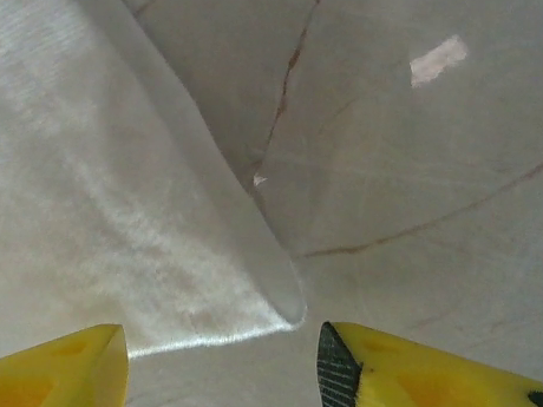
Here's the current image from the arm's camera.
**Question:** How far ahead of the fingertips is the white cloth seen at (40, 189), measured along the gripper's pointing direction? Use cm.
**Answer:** Approx. 1.3 cm.

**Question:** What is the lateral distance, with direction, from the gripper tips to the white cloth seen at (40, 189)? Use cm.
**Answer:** Left by 3.6 cm.

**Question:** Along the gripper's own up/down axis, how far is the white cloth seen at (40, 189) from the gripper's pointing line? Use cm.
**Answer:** Up by 2.9 cm.

